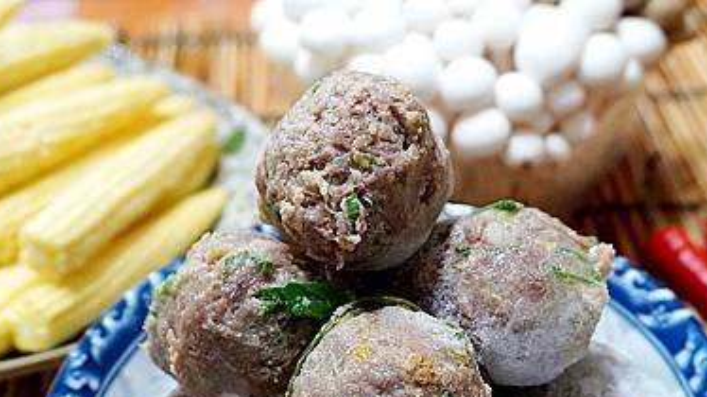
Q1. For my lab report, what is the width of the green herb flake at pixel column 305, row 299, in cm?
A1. Just about 0.7 cm.

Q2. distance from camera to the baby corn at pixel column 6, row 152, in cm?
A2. The baby corn at pixel column 6, row 152 sits about 43.2 cm away.

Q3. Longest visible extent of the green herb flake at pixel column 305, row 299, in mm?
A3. Around 18 mm, longest side.

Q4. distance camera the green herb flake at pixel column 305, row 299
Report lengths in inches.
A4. About 12.4 in from the camera.

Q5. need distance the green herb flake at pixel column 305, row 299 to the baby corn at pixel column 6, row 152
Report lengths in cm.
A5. approx 15.2 cm

